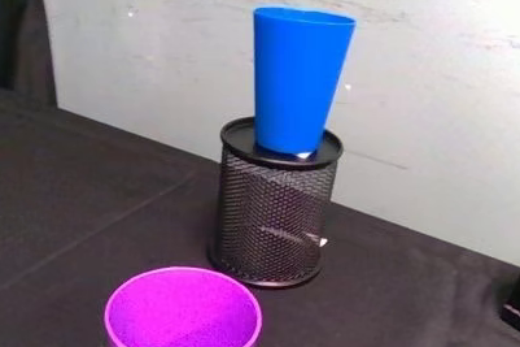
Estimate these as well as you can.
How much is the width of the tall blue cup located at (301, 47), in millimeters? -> 50 mm
